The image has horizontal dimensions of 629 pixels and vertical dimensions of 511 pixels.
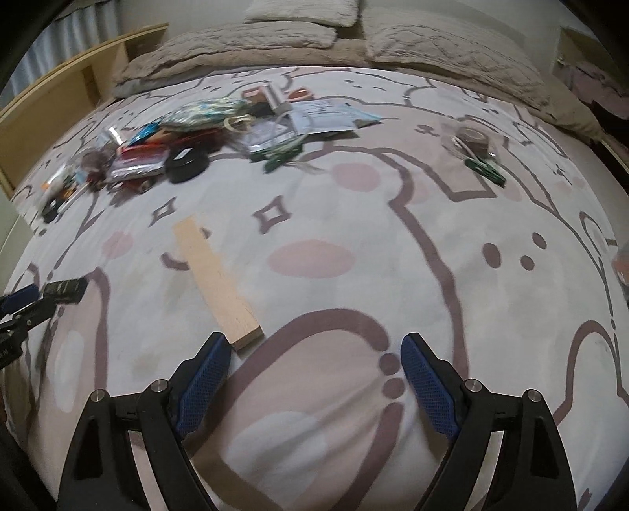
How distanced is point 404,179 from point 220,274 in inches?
6.57

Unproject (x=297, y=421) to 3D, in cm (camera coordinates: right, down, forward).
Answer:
(-0.9, 6.7, 9.3)

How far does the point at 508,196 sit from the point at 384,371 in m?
0.225

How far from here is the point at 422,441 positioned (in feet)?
0.276

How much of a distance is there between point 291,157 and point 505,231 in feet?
0.665

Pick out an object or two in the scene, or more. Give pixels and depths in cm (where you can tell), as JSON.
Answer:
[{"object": "rumpled blanket", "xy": [315, 43]}, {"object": "pale wooden block", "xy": [216, 275], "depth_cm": 12.4}]

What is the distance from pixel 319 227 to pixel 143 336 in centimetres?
13.2

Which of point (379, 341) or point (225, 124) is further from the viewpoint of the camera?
point (225, 124)

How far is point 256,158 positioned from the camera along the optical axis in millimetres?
212

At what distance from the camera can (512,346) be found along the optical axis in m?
0.105

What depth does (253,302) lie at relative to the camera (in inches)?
5.02

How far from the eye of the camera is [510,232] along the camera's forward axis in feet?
0.514

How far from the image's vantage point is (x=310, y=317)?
12.2 cm

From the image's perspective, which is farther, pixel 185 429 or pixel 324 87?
pixel 324 87

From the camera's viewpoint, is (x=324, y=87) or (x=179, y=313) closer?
(x=179, y=313)

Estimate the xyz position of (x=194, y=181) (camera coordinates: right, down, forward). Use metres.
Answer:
(-0.115, -0.084, 0.196)

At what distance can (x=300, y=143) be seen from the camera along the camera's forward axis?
0.214 meters

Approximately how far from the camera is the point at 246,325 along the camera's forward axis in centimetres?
11.0
